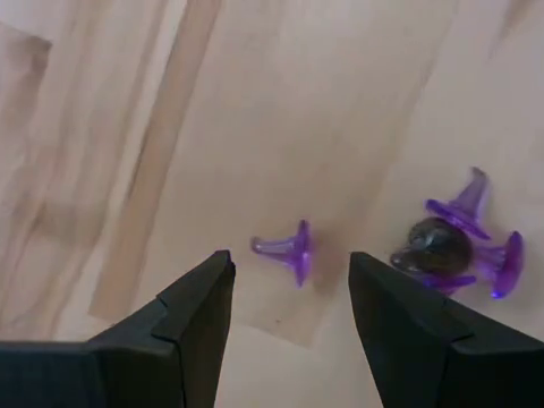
* **TCP lateral offset to the dark trinket near (439, 240):** Right by 49 millimeters
* **the single purple trinket near (282, 245) separation from fingertips:** 27 millimeters
* **fingertip plane to the dark trinket near (439, 240):** 14 millimeters
